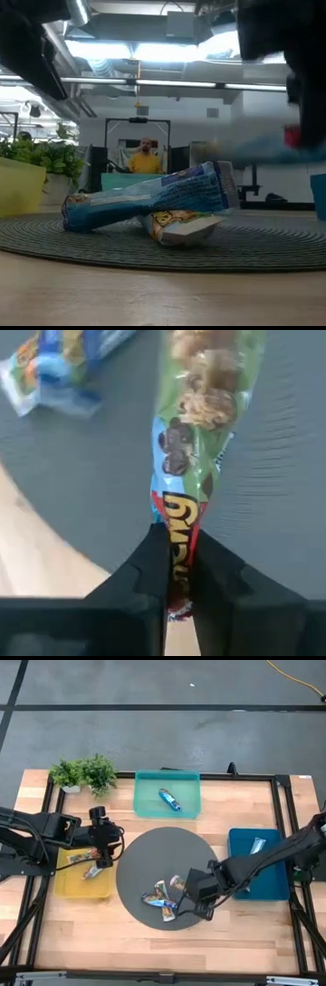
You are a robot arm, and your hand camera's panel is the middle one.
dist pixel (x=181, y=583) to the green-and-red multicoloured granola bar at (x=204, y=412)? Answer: 5.1 cm
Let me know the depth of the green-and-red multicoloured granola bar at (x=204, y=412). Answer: 8.5 cm
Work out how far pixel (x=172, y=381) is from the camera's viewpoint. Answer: 9.0 cm
